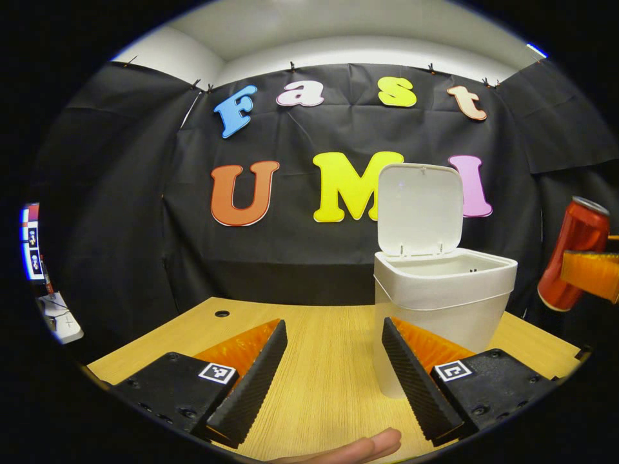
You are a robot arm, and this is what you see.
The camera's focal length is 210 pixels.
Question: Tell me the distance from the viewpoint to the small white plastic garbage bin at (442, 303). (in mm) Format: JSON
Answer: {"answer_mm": 163}

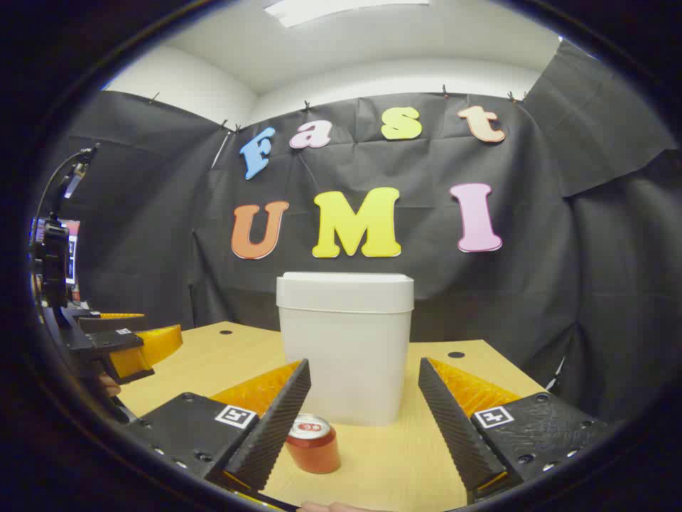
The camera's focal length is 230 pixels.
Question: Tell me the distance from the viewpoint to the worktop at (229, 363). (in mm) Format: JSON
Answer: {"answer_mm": 535}

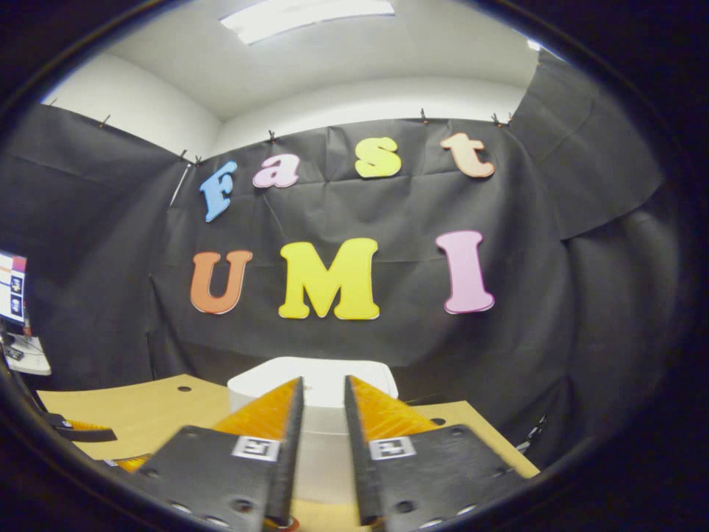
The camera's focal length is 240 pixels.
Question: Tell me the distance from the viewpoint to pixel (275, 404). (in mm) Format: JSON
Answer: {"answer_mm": 103}

